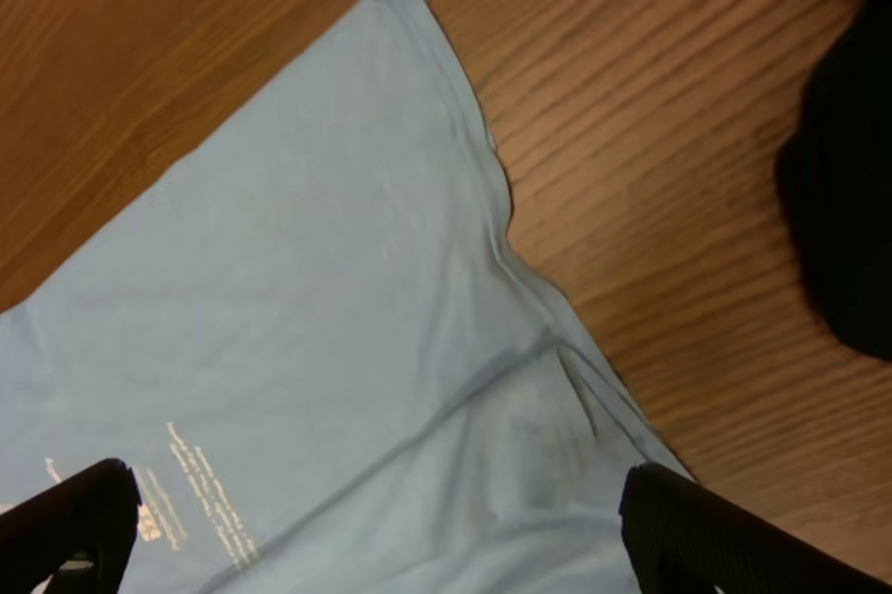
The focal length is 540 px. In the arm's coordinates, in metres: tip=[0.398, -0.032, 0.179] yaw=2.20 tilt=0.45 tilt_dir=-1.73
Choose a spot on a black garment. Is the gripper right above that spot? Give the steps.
Black garment: pixel (843, 164)
Spot straight below the gripper: (500, 325)
Offset right in the image ~ 0.123 m
Offset up in the image ~ 0.072 m
Image right, in the arm's axes = (cos(yaw), sin(yaw)) = (cos(2.20), sin(2.20)) = (-0.589, 0.808)
Image up, in the arm's axes = (-sin(yaw), cos(yaw)) = (-0.808, -0.589)
Move = offset right * image right + offset up * image up = 0.123 * (-0.589, 0.808) + 0.072 * (-0.808, -0.589) = (-0.131, 0.057) m
New position = tip + move = (0.398, -0.032) + (-0.131, 0.057) = (0.267, 0.025) m
Length of the move = sqrt((-0.131)**2 + 0.057**2) = 0.143 m
Lined up (within 0.02 m)? 0.143 >= 0.02, so no
